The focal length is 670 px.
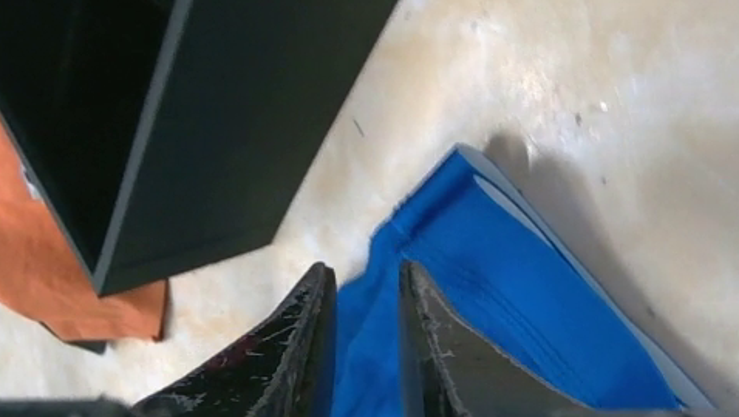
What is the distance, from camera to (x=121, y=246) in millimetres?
218

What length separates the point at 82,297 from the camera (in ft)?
1.188

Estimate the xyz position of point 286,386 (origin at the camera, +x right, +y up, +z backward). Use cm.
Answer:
(-1.0, -2.2, -8.2)

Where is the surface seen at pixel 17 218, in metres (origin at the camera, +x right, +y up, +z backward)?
(-0.198, -0.005, -0.380)

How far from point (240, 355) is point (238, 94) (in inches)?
4.67

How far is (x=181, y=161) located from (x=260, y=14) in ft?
0.176

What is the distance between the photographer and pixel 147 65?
0.855 ft

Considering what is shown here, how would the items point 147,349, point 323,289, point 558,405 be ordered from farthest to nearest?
point 147,349, point 323,289, point 558,405

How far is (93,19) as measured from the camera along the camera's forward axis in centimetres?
24.3

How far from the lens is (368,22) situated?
0.685 ft

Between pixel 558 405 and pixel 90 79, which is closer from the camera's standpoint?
pixel 558 405

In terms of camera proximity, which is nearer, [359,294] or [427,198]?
[427,198]

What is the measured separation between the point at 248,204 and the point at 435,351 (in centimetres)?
16.5

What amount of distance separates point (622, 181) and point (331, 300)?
0.285 feet

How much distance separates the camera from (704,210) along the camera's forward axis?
15.9 cm

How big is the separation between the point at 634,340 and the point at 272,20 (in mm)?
127

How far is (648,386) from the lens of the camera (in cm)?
16.8

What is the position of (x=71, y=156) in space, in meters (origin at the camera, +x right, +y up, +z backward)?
(-0.114, 0.020, -0.258)

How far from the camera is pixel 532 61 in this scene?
0.182 meters

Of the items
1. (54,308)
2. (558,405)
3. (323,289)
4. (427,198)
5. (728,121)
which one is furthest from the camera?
(54,308)

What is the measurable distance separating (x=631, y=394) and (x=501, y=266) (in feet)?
0.154

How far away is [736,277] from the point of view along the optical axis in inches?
6.18

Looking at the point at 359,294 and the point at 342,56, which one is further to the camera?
the point at 359,294
